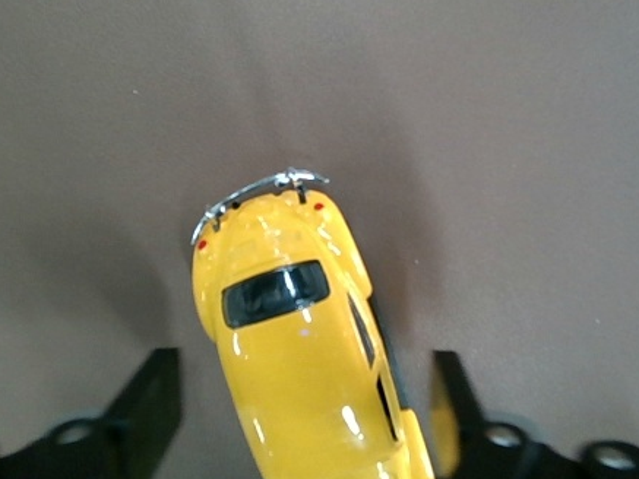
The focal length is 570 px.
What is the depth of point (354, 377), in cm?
13.9
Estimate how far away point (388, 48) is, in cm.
16.3
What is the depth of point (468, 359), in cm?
17.6
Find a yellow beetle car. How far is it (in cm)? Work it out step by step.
Pixel: (282, 289)
Opposite edges: (229, 385), (379, 330)
Apparent span = √((379 - 229)² + (385 - 330)²) = 160 px
True span ≈ 4.1 cm
Depth = focal length × true span / apparent span = 570 × 4.1 / 160 = 14.6 cm
